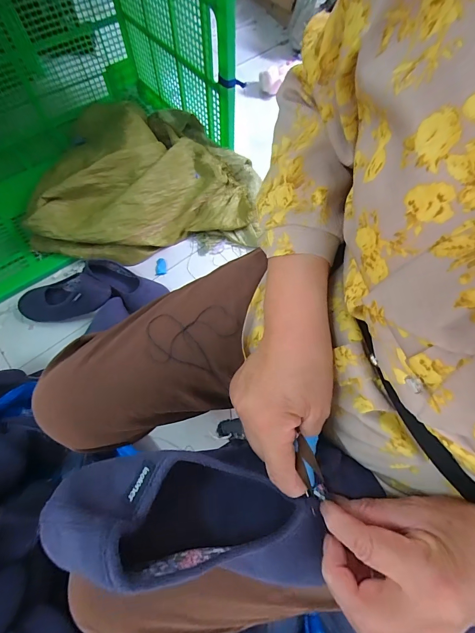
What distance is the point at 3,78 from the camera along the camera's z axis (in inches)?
37.04

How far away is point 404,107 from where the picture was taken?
166 millimetres

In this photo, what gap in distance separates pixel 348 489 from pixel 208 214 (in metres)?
0.812

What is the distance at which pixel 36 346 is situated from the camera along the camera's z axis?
33.18 inches

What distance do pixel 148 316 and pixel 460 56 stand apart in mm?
303

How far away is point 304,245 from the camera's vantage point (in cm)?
26.3

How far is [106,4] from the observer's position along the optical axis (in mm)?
1017

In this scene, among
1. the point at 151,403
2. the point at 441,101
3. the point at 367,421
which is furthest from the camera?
the point at 151,403

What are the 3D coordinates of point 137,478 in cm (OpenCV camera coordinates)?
(-7.1, 11.5, 23.4)

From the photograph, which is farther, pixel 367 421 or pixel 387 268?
pixel 367 421

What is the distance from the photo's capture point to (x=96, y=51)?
1.098 meters

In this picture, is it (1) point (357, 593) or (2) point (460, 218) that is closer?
(2) point (460, 218)

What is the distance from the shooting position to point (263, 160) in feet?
4.521

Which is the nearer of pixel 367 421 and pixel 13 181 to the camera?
pixel 367 421

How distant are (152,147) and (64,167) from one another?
249mm

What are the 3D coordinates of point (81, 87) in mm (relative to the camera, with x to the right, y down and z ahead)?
(-533, -782, 1129)

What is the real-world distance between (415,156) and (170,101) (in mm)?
1224

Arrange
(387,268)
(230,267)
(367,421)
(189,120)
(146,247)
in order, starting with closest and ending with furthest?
(387,268)
(367,421)
(230,267)
(146,247)
(189,120)

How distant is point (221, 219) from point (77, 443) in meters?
0.745

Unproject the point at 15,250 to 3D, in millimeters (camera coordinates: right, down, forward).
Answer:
(-634, -190, 946)

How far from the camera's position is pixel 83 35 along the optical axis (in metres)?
1.040

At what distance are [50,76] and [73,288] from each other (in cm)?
72.4

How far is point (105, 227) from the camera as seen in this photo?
882 millimetres
